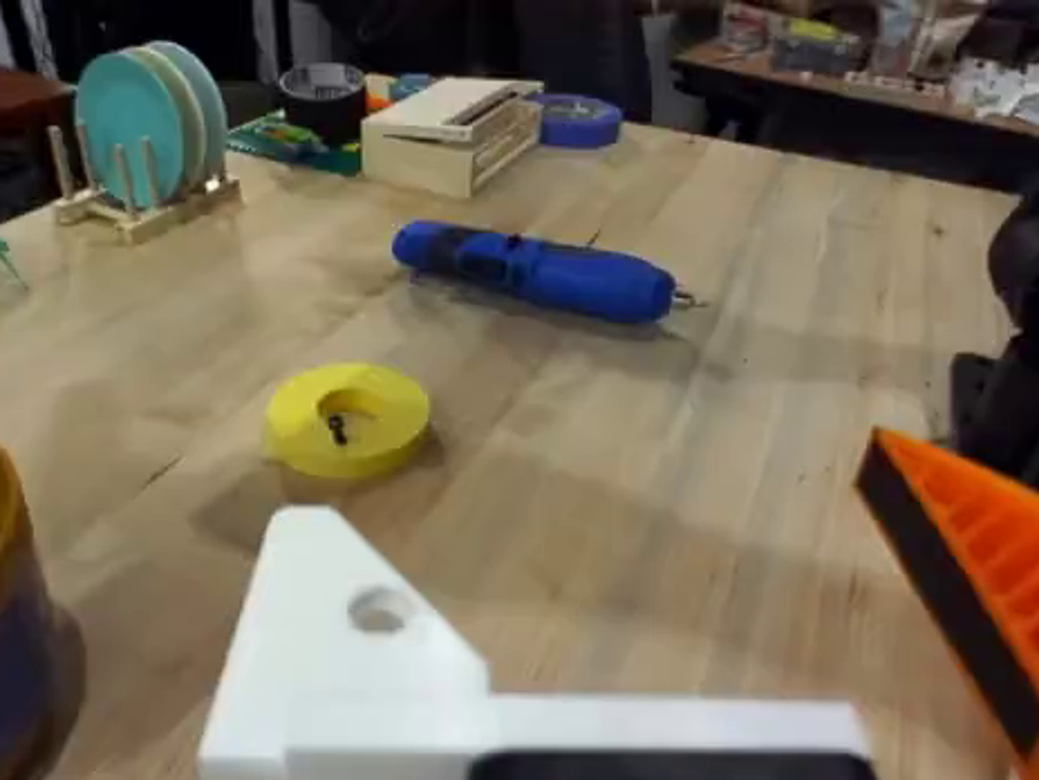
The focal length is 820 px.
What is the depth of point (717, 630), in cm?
35.5
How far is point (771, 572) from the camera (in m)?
0.383
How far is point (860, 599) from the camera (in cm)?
37.3
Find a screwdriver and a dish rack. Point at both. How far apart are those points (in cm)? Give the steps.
Screwdriver: pixel (603, 283), depth ~ 54.7 cm
Dish rack: pixel (139, 223), depth ~ 63.2 cm
Difference in the image plane ~ 35.2 cm
Depth difference = 63.2 - 54.7 = 8.5 cm
Distance = sqrt(difference in the image plane**2 + depth difference**2) = sqrt(35.2**2 + 8.5**2) = 36.2 cm
